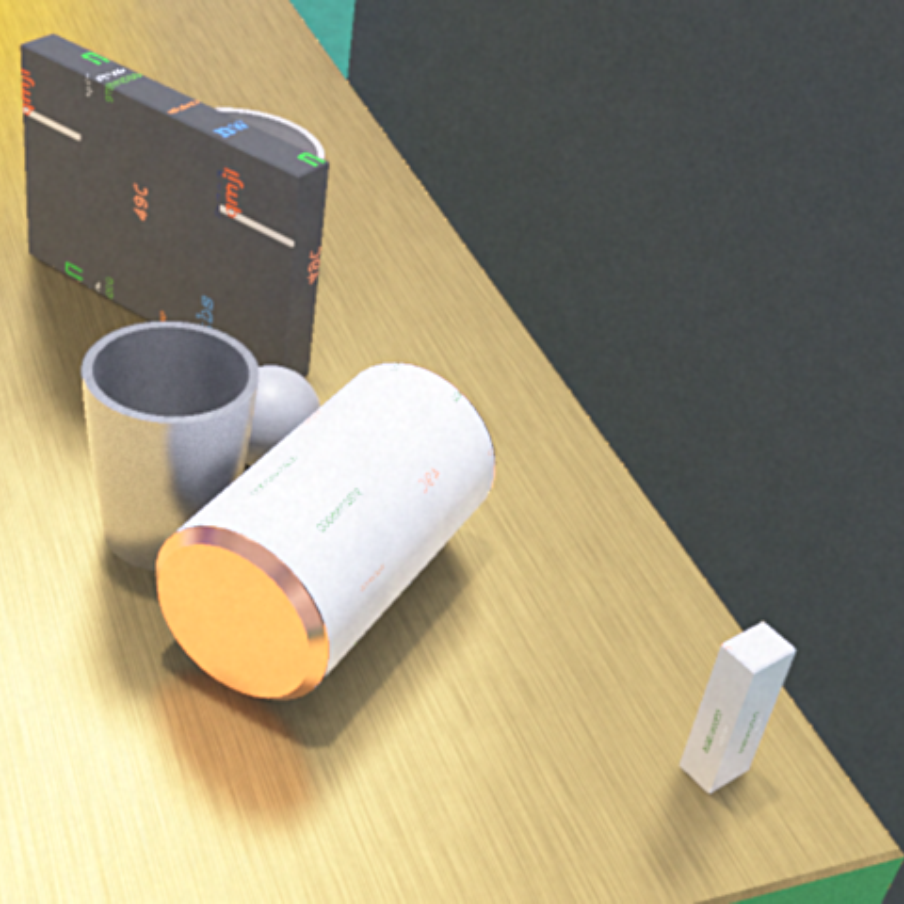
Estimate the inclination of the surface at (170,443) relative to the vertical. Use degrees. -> Around 3 degrees.
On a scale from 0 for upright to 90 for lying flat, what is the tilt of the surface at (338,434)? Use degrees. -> Around 79 degrees.
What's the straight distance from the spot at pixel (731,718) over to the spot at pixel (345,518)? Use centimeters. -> Around 13.6 cm.
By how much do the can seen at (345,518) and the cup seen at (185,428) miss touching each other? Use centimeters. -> Around 0.5 cm.
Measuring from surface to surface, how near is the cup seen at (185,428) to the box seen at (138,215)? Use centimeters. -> Around 6.8 cm.
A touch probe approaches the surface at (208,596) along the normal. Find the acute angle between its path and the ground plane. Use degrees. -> Around 0 degrees.
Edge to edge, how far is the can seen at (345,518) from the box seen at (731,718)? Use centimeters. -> Around 10.4 cm.
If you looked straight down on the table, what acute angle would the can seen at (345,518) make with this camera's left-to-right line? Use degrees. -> Around 61 degrees.
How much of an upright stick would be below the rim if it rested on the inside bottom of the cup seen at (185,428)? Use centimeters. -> Around 6.7 cm.
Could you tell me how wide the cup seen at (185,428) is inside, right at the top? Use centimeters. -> Around 5.3 cm.
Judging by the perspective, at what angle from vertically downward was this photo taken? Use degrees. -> Around 53 degrees.
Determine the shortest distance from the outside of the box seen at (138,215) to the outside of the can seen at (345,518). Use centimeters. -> Around 5.6 cm.
